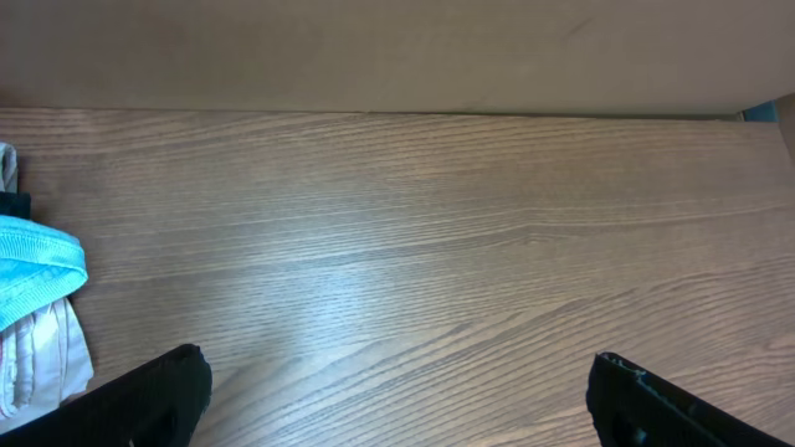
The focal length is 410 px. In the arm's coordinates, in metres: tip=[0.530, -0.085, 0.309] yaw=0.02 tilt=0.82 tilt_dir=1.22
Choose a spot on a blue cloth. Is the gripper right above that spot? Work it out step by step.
Blue cloth: at (35, 270)
Spot straight below the gripper: (276, 348)
Gap right in the image: about -0.164 m
Gap up in the image: about 0.048 m
Image right, in the arm's axes = (cos(yaw), sin(yaw)) = (cos(0.02), sin(0.02)) = (1.000, 0.020)
Image up, in the arm's axes = (-sin(yaw), cos(yaw)) = (-0.020, 1.000)
Move = gap right * image right + gap up * image up = -0.164 * (1.000, 0.020) + 0.048 * (-0.020, 1.000) = (-0.165, 0.045) m
Target = tip + move = (0.530, -0.085) + (-0.165, 0.045) = (0.365, -0.040) m
Distance to move = sqrt((-0.165)^2 + 0.045^2) = 0.171 m
Lined up (within 0.02 m)? 0.171 >= 0.02, so no
